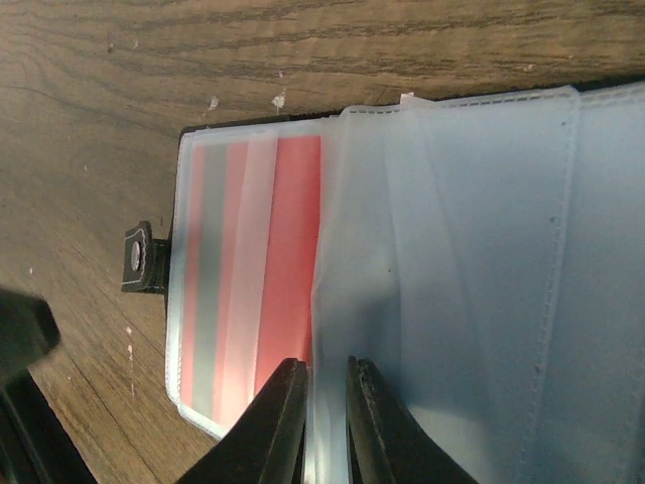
Relative to the camera, the spot at pixel (249, 323) is deeper than the spot at pixel (263, 455) by 5.3 centimetres.
The spot at pixel (495, 127) has a depth from the camera of 7.3 centimetres.
Weighing the spot at pixel (339, 22) against the spot at pixel (168, 313) for camera distance, the nearer is the spot at pixel (339, 22).
The depth of the spot at pixel (405, 141) is 8.3 centimetres.
Relative to the camera, the spot at pixel (379, 209) sits at a depth of 8.7 centimetres.
Going straight from the spot at pixel (405, 141) to the spot at pixel (249, 323) covers 6.3 centimetres.
